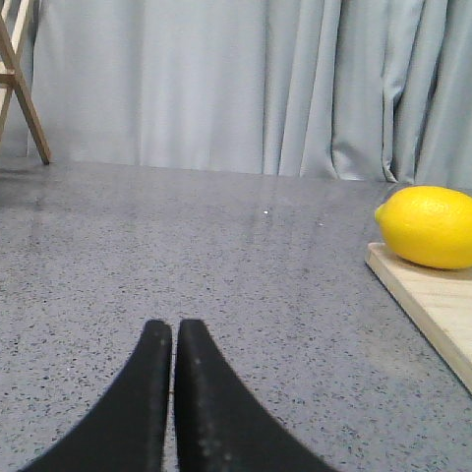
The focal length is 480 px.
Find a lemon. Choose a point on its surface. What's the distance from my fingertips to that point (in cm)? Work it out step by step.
Where the fingertips would meet: pixel (173, 354), depth ≈ 11.6 cm
Lemon: pixel (436, 226), depth ≈ 36.8 cm
Forward = object depth − fingertip depth = 36.8 − 11.6 = 25.2 cm
Right of the fingertips ≈ 19.6 cm
Down from the fingertips ≈ -2.5 cm
Distance = √(forward² + right² + down²) = √(25.2² + 19.6² + (-2.5)²) = 32.0 cm
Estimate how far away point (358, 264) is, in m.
0.441
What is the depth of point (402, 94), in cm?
71.4
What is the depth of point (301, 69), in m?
0.715
